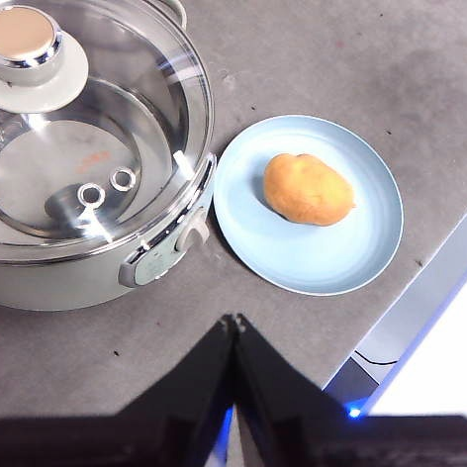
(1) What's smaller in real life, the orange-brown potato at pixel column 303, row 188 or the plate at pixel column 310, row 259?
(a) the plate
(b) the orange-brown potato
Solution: b
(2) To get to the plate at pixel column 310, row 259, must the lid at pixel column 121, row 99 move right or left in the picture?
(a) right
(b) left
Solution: a
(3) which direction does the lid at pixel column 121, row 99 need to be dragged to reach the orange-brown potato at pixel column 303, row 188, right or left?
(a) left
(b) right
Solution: b
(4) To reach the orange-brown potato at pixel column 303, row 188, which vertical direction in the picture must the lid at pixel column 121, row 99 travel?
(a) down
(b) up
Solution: a
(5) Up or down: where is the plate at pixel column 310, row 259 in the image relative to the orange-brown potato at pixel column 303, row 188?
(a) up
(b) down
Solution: b
